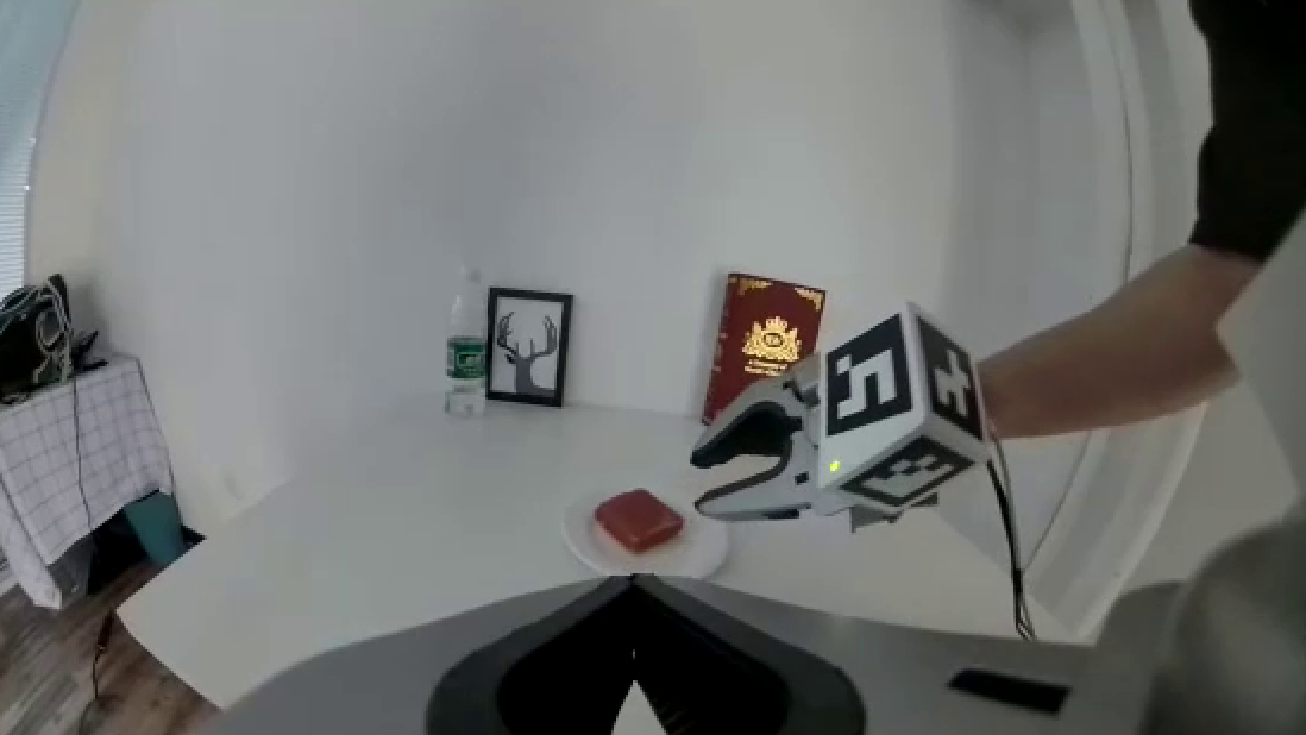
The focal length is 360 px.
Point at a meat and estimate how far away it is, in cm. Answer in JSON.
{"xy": [633, 519], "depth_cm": 31.6}
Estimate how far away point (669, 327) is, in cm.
63.7
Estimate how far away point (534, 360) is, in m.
0.639
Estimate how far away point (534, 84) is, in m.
0.517
